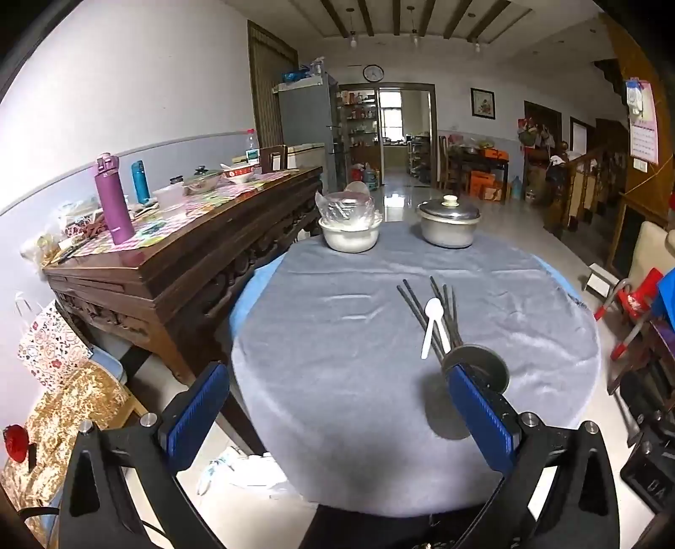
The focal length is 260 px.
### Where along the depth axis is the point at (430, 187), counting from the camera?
Roughly 4281 millimetres.

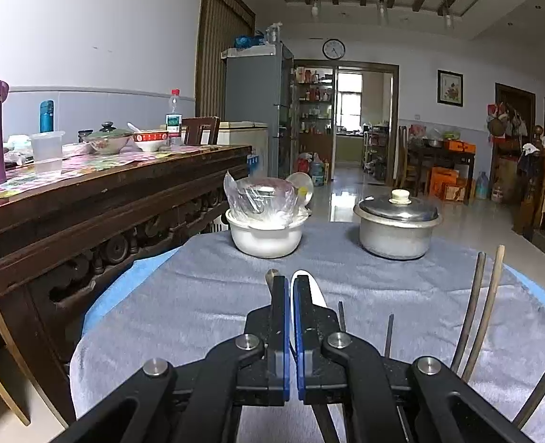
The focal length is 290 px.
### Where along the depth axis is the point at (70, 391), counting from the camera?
Roughly 353 millimetres.

